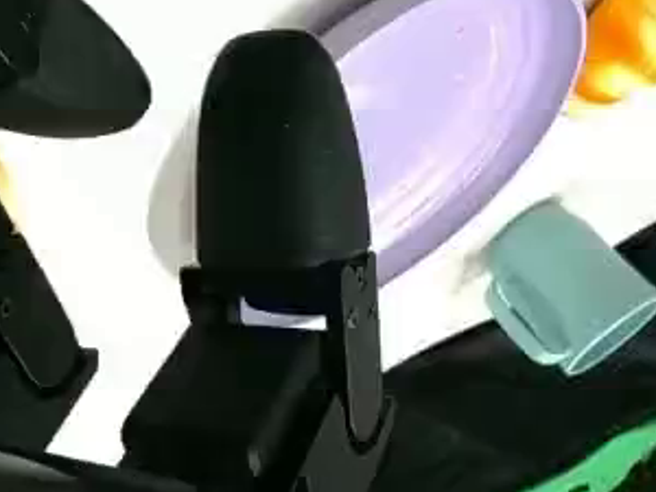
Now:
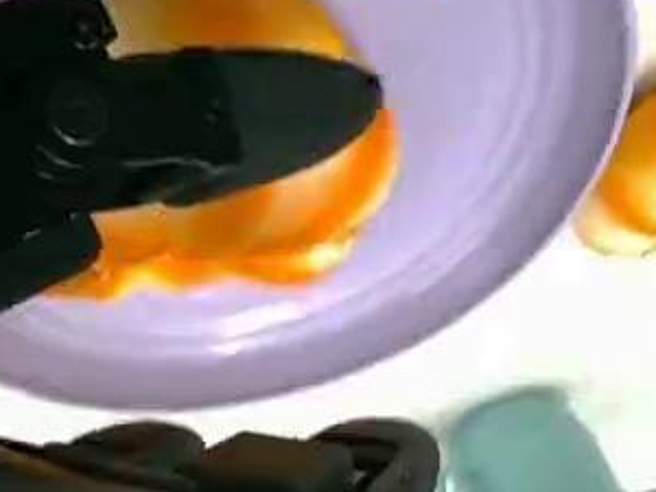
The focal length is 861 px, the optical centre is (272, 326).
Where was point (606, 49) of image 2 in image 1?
[567, 25]
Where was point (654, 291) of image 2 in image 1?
[607, 114]
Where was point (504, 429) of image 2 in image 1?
[525, 239]
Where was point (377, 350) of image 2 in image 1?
[450, 227]
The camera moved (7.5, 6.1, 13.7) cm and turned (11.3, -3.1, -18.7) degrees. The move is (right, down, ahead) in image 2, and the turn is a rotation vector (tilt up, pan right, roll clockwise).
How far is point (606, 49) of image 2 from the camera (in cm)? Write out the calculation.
Same point in image 1: (567, 25)
Lens distortion: small
Corrected for the turn = (567, 25) rotated by (-11.3, 3.1, 18.7) degrees = (661, 312)
Disparity in y = 312 − 49 = 263 px
Pixels from centre = 312 − 326 = -14 px
Depth = (focal length × move down − pixels from centre × move ahead) ÷ disparity = (861 × 6.1 − (-14) × 13.7) ÷ 263 = (5252.1 − (-191.8)) ÷ 263 = 5443.9 ÷ 263 = 20.7 cm
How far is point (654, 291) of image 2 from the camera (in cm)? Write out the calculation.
Same point in image 1: (607, 114)
Lens distortion: small
Corrected for the turn = (607, 114) rotated by (-11.3, 3.1, 18.7) degrees = (679, 408)
Disparity in y = 408 − 291 = 117 px
Pixels from centre = 408 − 326 = 82 px
Depth = (focal length × move down − pixels from centre × move ahead) ÷ disparity = (861 × 6.1 − 82 × 13.7) ÷ 117 = (5252.1 − 1123.4) ÷ 117 = 4128.7 ÷ 117 = 35.3 cm
